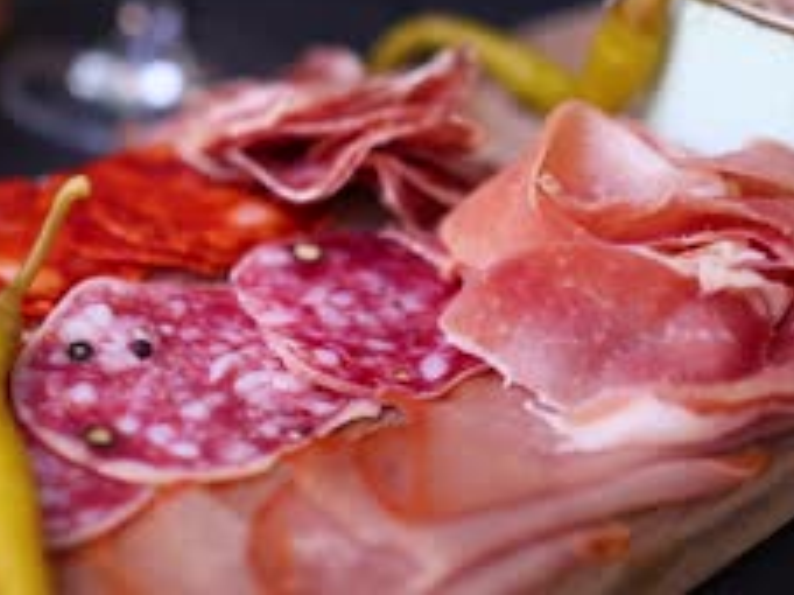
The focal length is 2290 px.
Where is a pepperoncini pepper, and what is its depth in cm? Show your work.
Location: (540, 71)
Endpoints: (369, 61), (666, 36)
Span in pixels = √((666 - 369)² + (61 - 36)²) = 298 px
True span ≈ 7.6 cm
Distance = focal length × true span / span in pixels = 2290 × 7.6 / 298 = 58.4 cm
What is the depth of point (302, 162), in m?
0.58
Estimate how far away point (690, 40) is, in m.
0.57
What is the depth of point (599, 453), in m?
0.48
